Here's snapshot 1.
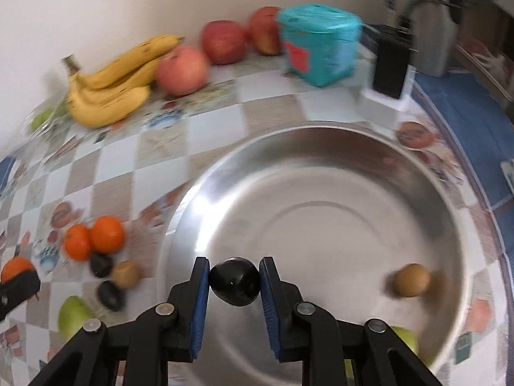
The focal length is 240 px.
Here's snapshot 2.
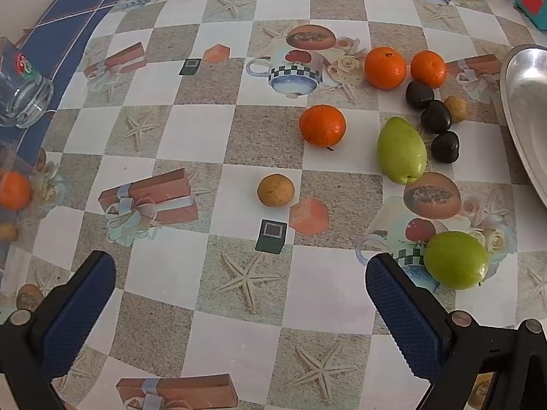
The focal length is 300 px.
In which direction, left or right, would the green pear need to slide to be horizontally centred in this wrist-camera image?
Left.
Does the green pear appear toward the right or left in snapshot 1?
Left.
